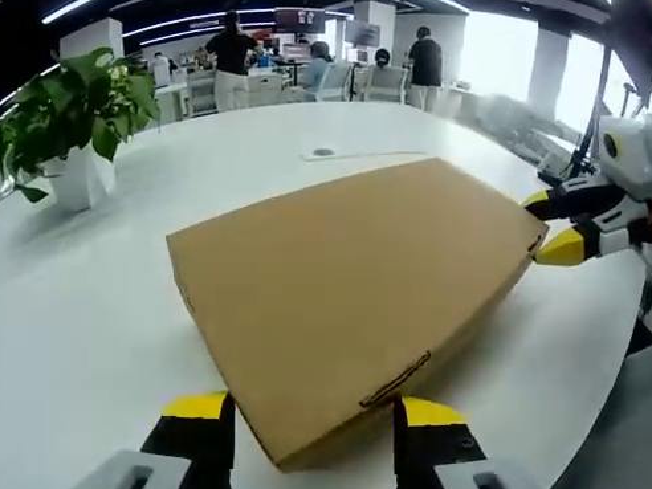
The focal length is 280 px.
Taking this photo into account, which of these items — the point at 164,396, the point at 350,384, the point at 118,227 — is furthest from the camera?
the point at 118,227

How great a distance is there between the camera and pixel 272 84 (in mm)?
2534

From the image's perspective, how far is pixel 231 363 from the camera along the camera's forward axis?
0.10m

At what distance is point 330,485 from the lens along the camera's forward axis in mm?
127

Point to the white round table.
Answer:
[51,322]

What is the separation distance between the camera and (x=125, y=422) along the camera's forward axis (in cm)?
13.9

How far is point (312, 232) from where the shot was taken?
160mm

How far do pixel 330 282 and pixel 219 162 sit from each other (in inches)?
18.14

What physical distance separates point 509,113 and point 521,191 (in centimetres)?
282.5

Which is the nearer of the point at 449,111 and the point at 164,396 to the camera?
the point at 164,396

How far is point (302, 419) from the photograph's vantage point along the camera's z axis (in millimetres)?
83

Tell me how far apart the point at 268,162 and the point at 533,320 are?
1.572 ft

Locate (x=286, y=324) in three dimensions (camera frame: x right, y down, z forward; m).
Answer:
(-0.016, 0.033, 0.113)

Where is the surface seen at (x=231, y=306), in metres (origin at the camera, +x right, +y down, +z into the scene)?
(-0.043, 0.028, 0.118)

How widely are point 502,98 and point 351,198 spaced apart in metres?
3.53

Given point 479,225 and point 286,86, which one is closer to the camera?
point 479,225

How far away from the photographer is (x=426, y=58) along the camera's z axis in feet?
8.42

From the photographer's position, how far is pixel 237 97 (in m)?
2.34
